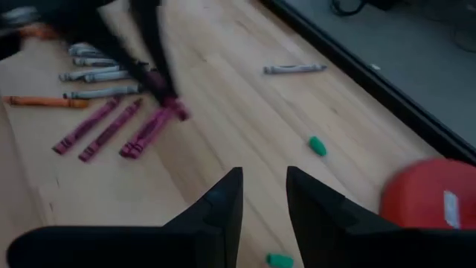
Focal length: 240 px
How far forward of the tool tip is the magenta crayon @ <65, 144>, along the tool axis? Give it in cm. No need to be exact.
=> 13 cm.
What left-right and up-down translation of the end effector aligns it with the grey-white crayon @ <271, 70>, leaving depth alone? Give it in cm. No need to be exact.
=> 3 cm to the right / 2 cm up.
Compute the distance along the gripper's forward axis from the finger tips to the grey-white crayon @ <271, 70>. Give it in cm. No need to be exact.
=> 24 cm.
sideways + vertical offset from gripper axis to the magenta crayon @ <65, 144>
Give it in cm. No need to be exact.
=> 19 cm to the left / 4 cm down.
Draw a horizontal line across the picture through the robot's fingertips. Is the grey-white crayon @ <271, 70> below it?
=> No.
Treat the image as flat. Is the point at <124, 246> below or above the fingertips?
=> Below.
